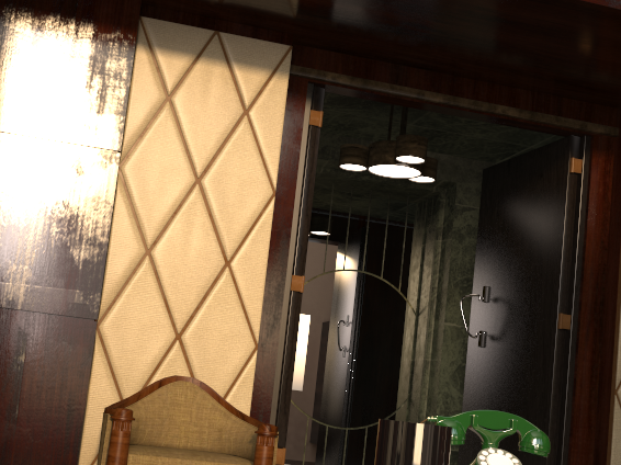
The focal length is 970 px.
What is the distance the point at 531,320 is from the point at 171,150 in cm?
179

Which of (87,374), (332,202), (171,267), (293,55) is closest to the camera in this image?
(87,374)

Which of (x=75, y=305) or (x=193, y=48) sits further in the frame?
(x=193, y=48)

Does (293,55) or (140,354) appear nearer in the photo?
(140,354)

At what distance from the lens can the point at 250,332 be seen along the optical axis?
3605 millimetres

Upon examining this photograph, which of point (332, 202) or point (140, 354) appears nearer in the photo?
point (140, 354)

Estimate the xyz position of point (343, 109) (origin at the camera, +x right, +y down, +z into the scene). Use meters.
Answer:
(0.17, -0.63, 5.04)

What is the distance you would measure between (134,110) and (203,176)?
1.15ft

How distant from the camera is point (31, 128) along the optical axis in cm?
341

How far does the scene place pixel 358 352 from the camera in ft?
18.7

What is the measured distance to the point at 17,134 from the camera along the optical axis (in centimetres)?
340

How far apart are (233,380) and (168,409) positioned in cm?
31

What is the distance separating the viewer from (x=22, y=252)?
3.33 meters

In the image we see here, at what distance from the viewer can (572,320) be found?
413cm

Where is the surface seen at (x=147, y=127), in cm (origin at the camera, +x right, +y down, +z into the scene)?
(-61, -39, 362)

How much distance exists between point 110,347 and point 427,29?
1.65 metres

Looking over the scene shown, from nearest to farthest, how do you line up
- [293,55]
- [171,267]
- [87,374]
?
[87,374], [171,267], [293,55]

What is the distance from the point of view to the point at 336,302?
571 centimetres

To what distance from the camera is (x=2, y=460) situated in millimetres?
3223

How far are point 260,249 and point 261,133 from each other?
448 millimetres

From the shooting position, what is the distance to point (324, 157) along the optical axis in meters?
5.48

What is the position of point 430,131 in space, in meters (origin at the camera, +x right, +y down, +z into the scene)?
(0.64, -0.54, 5.26)

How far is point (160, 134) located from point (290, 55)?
60cm
